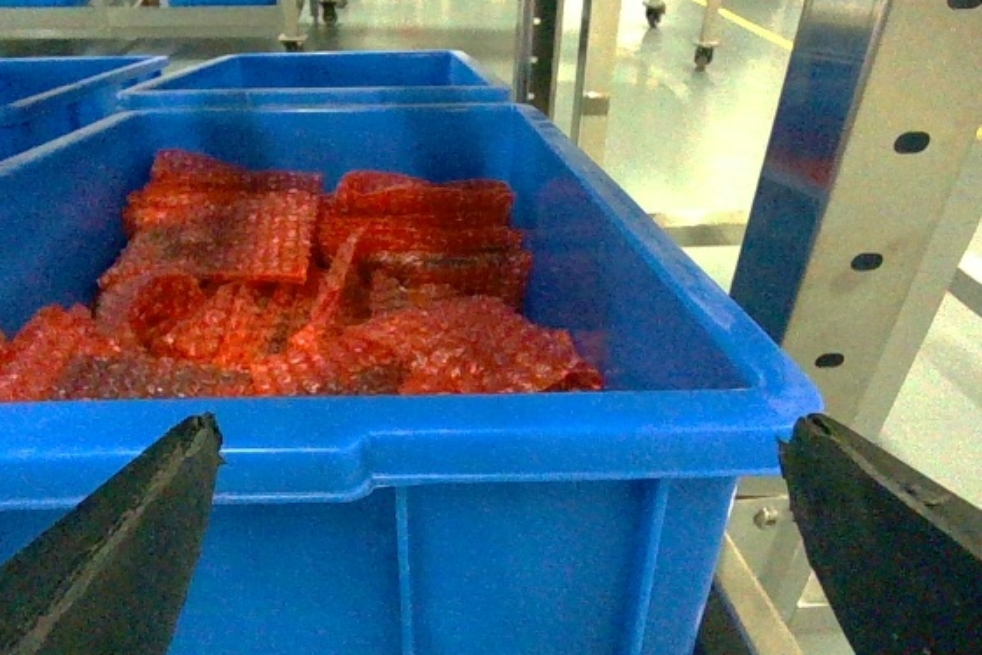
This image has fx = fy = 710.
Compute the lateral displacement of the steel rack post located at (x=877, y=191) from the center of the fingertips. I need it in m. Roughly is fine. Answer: About 0.15 m right, I think.
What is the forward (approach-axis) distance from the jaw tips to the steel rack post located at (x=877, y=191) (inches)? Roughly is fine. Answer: Roughly 7 in.
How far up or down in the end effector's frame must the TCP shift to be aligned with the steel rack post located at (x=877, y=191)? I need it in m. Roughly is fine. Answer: It's 0.03 m down.
